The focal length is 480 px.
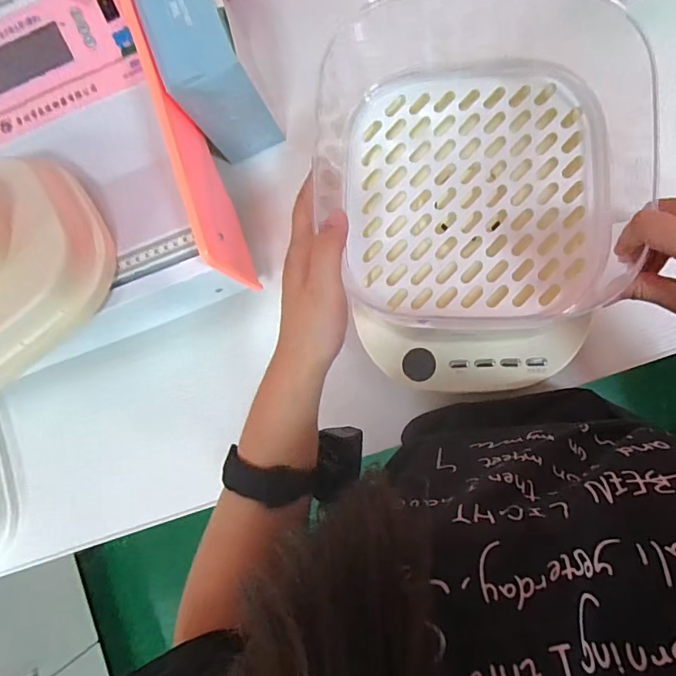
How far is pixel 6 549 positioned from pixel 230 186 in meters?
0.525

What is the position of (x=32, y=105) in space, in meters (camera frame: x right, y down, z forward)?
(-0.319, -0.246, 0.584)

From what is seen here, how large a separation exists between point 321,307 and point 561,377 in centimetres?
30.1

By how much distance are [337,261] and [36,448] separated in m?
0.552

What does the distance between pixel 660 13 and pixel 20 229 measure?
0.714 m

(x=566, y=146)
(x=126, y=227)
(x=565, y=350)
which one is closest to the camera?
(x=566, y=146)

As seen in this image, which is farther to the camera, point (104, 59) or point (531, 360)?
point (104, 59)

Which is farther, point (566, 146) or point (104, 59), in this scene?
point (104, 59)

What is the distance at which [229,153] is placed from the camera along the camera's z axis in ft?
1.926

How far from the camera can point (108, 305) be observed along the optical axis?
1.620 ft

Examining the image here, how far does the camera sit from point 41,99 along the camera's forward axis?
58.2 cm

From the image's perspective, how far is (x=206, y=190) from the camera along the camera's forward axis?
50.3cm

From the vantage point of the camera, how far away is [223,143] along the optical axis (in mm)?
577

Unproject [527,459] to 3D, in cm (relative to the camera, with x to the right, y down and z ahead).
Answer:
(11.6, 7.3, 27.0)

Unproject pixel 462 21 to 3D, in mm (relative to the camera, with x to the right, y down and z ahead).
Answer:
(118, -286, 444)

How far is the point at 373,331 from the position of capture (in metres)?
0.489

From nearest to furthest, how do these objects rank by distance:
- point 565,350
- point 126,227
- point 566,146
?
point 566,146
point 565,350
point 126,227

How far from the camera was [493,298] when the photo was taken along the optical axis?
1.314 feet

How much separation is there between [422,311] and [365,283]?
5.9 cm

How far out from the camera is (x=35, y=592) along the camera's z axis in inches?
54.08

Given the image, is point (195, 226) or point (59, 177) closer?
point (195, 226)

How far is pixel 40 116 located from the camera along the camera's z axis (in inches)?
22.99

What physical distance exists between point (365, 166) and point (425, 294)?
0.130 meters
